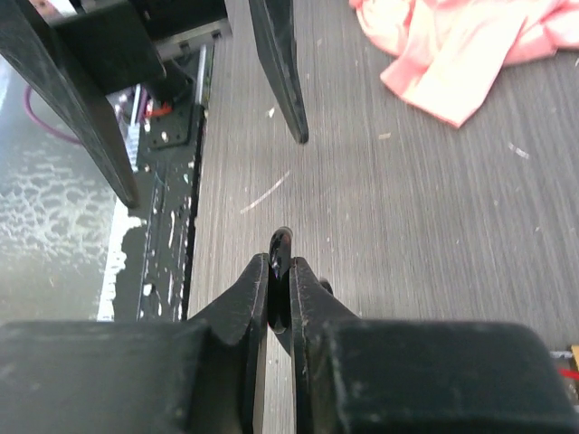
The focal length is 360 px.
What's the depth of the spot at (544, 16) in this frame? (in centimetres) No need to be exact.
approximately 36 centimetres

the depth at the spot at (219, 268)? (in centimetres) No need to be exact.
approximately 43 centimetres

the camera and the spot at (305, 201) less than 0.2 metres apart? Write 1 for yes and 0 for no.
0

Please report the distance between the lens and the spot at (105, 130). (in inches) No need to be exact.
approximately 7 inches

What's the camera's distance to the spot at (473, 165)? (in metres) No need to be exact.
approximately 0.37 metres

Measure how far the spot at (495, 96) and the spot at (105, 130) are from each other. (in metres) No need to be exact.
approximately 0.39 metres

